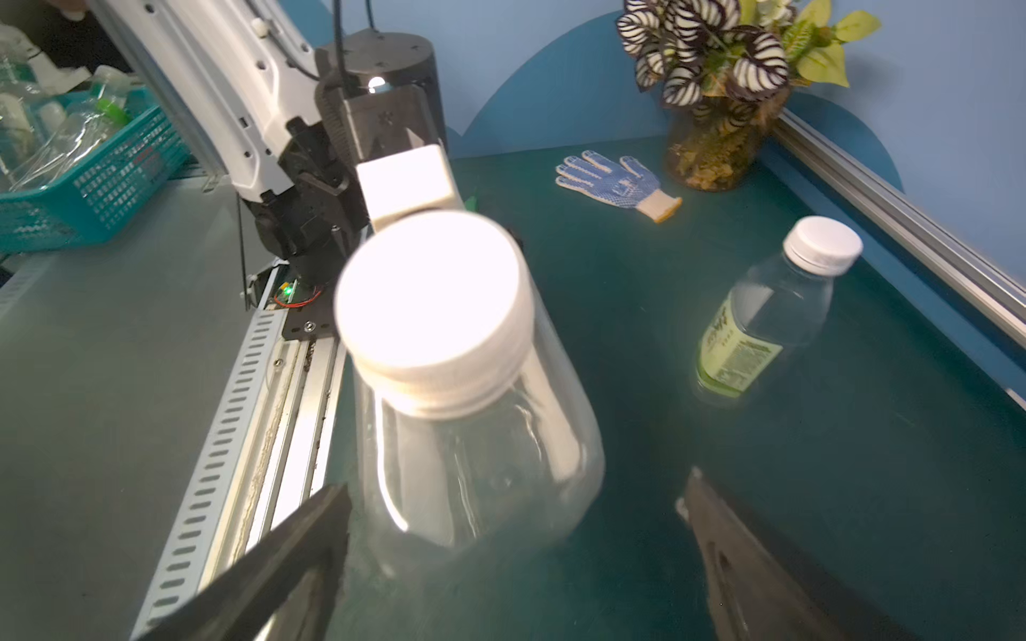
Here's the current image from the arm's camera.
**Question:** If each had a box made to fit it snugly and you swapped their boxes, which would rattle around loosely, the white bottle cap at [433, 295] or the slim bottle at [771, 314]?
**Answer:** the white bottle cap

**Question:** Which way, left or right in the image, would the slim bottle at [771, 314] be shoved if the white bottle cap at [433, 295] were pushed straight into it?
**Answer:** right

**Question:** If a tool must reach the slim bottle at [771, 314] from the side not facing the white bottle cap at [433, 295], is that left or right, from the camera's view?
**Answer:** right

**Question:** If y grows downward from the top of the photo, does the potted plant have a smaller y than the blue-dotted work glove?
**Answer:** yes

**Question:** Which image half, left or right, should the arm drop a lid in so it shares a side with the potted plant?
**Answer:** right

